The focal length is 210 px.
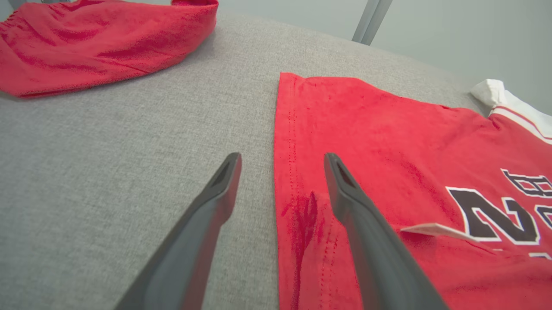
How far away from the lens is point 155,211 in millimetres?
125

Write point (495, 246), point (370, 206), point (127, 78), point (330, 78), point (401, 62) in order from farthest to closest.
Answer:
point (401, 62) → point (330, 78) → point (127, 78) → point (495, 246) → point (370, 206)

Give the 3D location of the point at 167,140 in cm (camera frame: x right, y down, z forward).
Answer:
(-7.9, -0.6, 15.4)

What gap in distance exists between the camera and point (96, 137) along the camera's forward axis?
145 millimetres

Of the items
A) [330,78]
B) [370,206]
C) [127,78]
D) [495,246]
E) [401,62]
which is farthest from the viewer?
[401,62]

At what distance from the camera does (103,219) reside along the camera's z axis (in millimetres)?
117

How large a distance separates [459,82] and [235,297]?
43.0cm

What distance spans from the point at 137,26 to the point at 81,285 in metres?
0.190

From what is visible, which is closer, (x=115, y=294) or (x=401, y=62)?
(x=115, y=294)

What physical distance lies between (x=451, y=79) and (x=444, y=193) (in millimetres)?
277

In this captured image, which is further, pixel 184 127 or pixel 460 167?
pixel 460 167

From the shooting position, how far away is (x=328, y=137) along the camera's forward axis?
0.182 meters

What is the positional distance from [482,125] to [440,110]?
0.056m

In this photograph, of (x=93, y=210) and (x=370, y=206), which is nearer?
(x=370, y=206)

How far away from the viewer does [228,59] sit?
0.766 feet

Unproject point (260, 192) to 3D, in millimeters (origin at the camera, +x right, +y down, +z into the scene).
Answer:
(-10, 30, 142)

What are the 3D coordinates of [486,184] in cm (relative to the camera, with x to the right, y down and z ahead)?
(18.5, 3.2, 17.7)

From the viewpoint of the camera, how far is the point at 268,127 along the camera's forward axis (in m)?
0.178

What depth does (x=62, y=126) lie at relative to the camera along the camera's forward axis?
146mm

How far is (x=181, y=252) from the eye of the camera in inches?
2.34

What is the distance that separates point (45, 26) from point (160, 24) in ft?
0.385

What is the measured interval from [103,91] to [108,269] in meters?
0.141

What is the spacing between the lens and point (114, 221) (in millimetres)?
118
